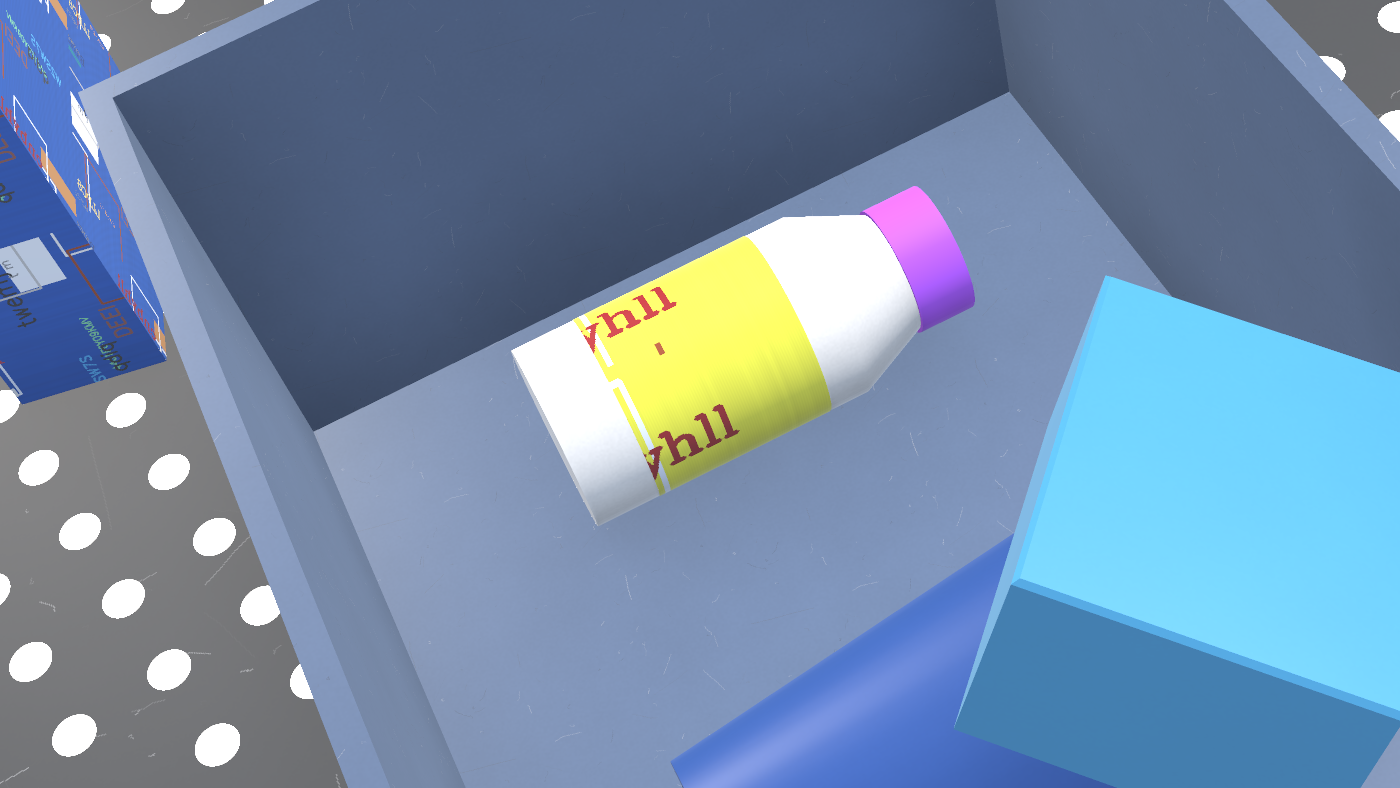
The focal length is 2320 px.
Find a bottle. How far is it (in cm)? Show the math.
Position in the image: (740, 346)
Opposite edges: (552, 439), (954, 240)
Span in the image = sqrt((954 - 552)**2 + (439 - 240)**2) = 449 px
Actual span ~ 9.7 cm
Depth = focal length * actual span / span in the image = 2320 * 9.7 / 449 = 50.1 cm
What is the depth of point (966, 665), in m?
0.40
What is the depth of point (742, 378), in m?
0.49
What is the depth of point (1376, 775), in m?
0.45
